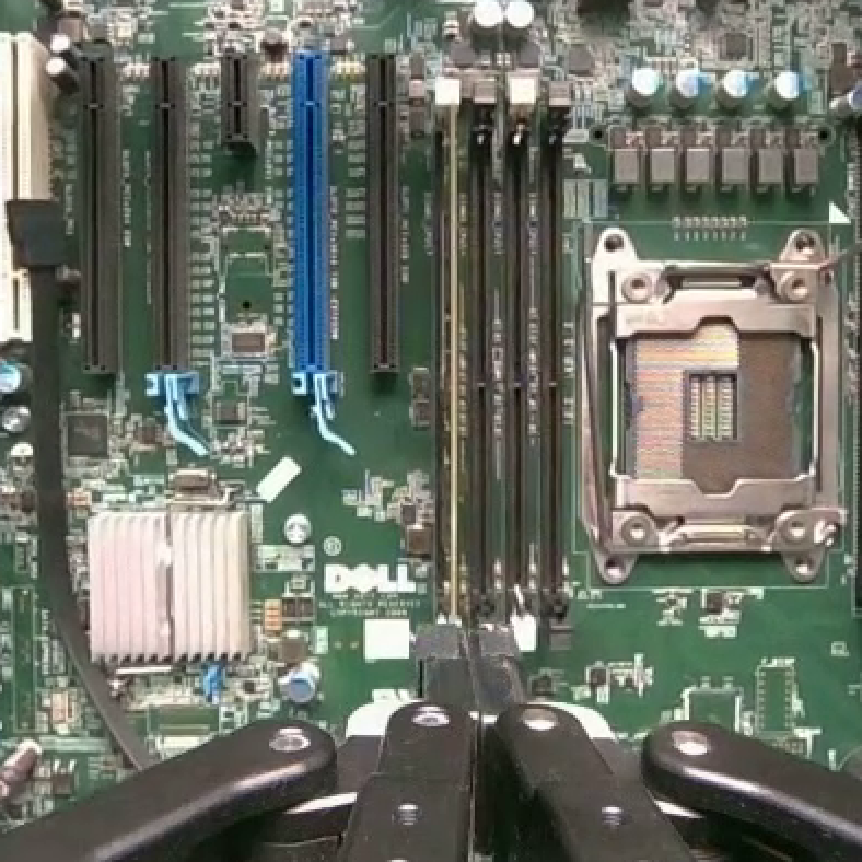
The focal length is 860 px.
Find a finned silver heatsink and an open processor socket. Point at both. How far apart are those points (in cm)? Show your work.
Finned silver heatsink: at (169, 587), depth ~ 24.4 cm
Open processor socket: at (712, 403), depth ~ 25.0 cm
Gap across the image ~ 16.4 cm
Depth gap = 25.0 - 24.4 = 0.6 cm
Distance = sqrt(gap across the image**2 + depth gap**2) = sqrt(16.4**2 + 0.6**2) = 16.4 cm
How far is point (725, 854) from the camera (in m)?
0.096
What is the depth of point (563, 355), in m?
0.248
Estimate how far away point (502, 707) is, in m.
0.122
